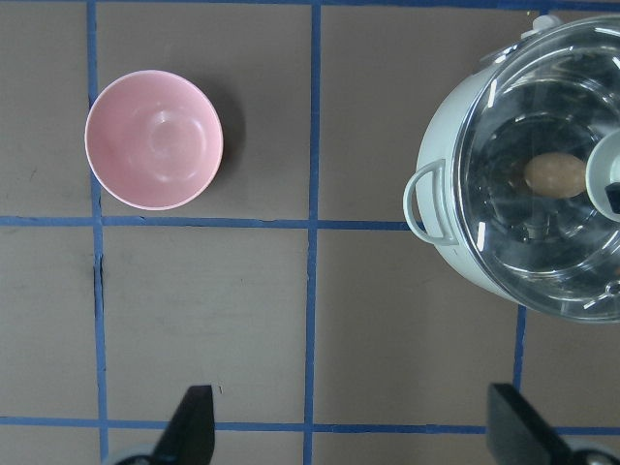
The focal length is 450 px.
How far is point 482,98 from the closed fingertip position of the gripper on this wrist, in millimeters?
286

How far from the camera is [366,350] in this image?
1.693ft

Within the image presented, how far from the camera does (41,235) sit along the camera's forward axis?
0.504 metres

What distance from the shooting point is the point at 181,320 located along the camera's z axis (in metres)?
0.513

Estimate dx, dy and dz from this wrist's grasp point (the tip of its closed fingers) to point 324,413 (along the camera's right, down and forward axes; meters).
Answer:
(0.000, 0.154, 0.363)

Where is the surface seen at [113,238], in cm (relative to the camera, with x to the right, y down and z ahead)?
(-22.6, 0.8, 50.4)

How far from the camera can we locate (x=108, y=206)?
500 mm

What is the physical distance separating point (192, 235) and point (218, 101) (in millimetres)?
151

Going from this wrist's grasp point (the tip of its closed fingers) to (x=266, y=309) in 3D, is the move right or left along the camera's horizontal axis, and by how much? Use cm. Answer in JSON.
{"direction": "left", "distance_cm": 6.6}

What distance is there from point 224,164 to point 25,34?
0.836 ft

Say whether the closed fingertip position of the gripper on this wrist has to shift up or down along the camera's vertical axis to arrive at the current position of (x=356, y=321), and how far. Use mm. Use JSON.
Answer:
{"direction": "down", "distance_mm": 44}

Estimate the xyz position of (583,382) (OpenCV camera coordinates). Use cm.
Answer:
(31.3, 17.5, 51.9)

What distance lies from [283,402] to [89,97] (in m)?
0.406

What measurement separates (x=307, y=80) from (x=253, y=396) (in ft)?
1.192

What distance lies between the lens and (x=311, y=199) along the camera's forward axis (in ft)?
1.637

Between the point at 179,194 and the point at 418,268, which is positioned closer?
the point at 179,194

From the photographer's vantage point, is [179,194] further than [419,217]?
No

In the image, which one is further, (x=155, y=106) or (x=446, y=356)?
(x=446, y=356)

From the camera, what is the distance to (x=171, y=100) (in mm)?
465

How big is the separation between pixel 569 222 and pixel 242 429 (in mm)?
425

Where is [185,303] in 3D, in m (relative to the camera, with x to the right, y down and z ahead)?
(-0.147, 0.082, 0.511)

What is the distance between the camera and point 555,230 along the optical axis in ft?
1.482

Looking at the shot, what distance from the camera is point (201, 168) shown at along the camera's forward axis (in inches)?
18.93

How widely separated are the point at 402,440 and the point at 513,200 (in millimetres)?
303

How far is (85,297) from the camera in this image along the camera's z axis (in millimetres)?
511
